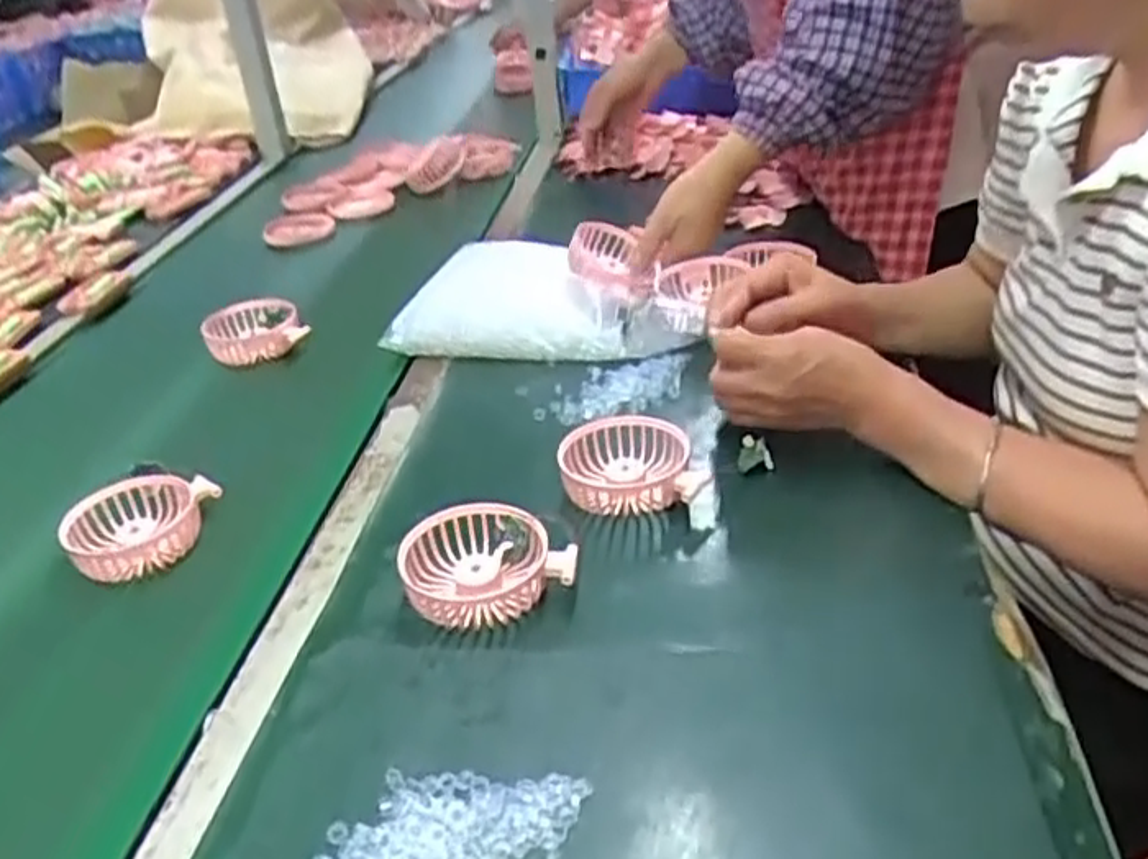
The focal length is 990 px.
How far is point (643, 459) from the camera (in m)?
0.672
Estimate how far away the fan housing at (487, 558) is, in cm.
61.0
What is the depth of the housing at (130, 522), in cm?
69.5
